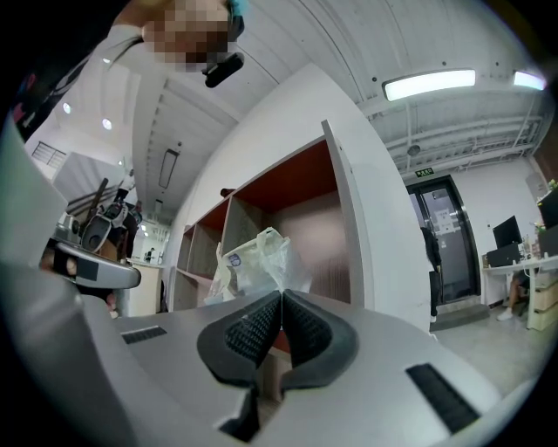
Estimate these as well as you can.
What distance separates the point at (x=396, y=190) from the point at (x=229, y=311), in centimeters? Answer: Estimated: 29.9 centimeters.
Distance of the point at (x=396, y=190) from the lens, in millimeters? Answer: Maybe 197 millimeters.
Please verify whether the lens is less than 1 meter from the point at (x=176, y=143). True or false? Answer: false
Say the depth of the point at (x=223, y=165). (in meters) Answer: About 1.081 meters.
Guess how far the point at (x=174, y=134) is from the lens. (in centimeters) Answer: About 153.4 centimeters from the camera.
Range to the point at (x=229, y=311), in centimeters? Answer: Somewhere near 6.7 centimeters.
